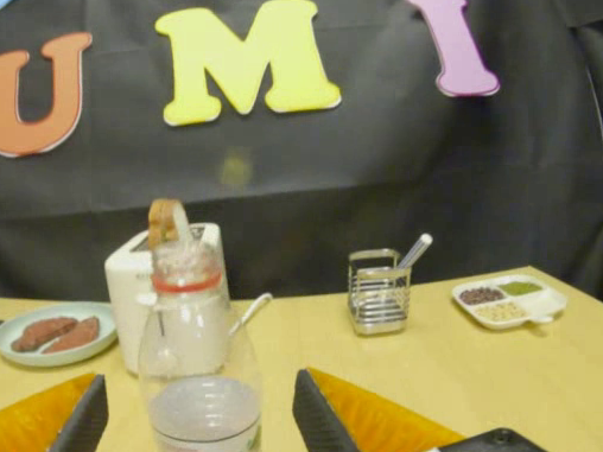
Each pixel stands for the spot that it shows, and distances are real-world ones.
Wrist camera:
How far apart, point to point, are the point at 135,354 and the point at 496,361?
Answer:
Approximately 0.415 metres
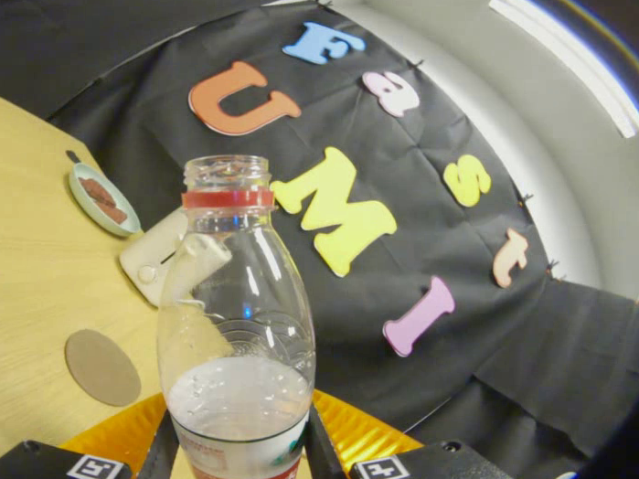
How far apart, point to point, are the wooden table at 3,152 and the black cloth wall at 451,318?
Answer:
Approximately 1.314 metres
